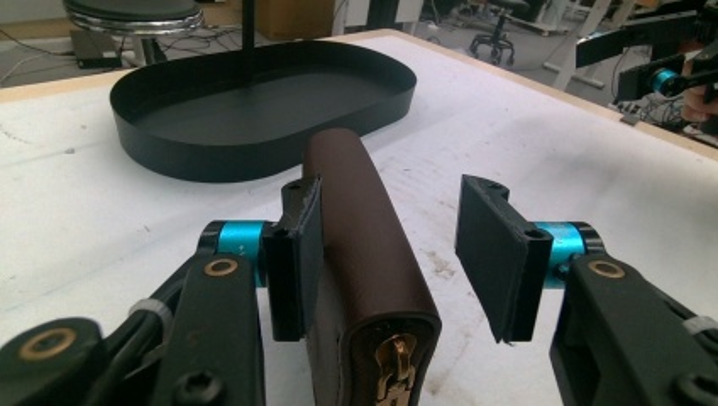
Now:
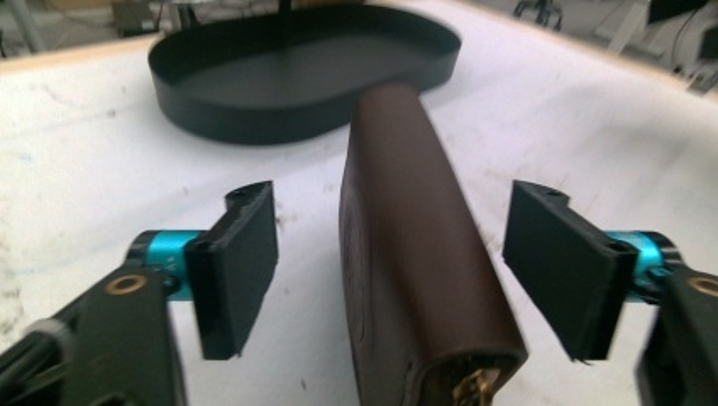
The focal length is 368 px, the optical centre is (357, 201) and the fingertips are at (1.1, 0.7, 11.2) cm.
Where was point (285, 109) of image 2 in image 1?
[247, 146]
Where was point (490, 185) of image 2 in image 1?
[444, 214]
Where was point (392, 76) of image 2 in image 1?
[352, 113]
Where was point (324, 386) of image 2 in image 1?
out of view
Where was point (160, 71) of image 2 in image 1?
[121, 110]
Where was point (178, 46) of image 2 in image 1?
[141, 83]
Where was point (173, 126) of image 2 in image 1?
[134, 164]
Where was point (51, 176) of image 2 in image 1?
[3, 216]
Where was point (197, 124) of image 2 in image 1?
[159, 162]
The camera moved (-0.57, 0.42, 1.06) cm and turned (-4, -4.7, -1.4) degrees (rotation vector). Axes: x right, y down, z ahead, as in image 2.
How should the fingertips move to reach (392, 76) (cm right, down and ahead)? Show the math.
Same point in image 1: (352, 113)
Lens distortion: small
Corrected for the turn = (352, 113) rotated by (4, 4.7, 1.4) degrees = (385, 85)
Parallax in y = 85 - 76 = 9 px, too small to triangulate
Estimated depth: about 28.6 cm
Right of the camera = (x - centre x) * depth / focal length = (392 - 357) * 28.6 / 368 = 2.7 cm
Down from the camera = (y - centre y) * depth / focal length = (76 - 201) * 28.6 / 368 = -9.7 cm
From the fingertips = (right, down, depth) - fingertips = (2.7, -9.7, 28.6) - (1.1, 0.7, 11.2) = (1.6, -10.4, 17.4) cm
Is that point where the fingertips would close? no
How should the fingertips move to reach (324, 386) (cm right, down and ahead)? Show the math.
Same point in image 1: out of view, so can't triangulate
Estimated depth: about 13.8 cm
Right of the camera = (x - centre x) * depth / focal length = (324 - 357) * 13.8 / 368 = -1.2 cm
Down from the camera = (y - centre y) * depth / focal length = (386 - 201) * 13.8 / 368 = 6.9 cm
From the fingertips = (right, down, depth) - fingertips = (-1.2, 6.9, 13.8) - (1.1, 0.7, 11.2) = (-2.3, 6.2, 2.6) cm
Is that point where the fingertips would close? no
